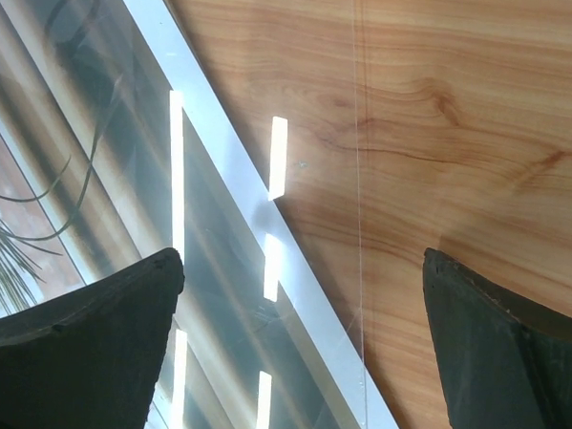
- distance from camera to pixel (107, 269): 221 millimetres
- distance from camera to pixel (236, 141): 169 millimetres
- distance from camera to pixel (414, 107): 138 millimetres
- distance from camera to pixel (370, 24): 137 millimetres
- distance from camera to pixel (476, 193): 136 millimetres
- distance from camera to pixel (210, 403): 213 millimetres
